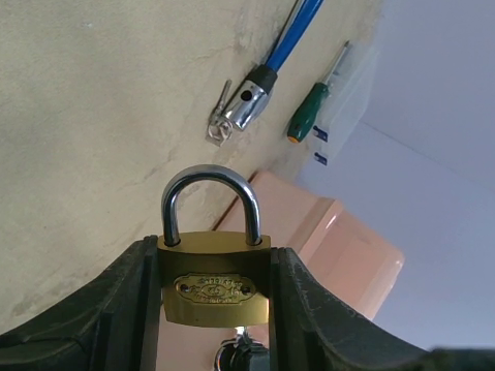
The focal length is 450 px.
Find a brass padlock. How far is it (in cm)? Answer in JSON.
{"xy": [214, 263], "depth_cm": 13.1}
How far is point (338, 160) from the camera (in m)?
0.895
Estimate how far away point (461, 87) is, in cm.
70.2
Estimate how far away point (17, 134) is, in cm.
21.1
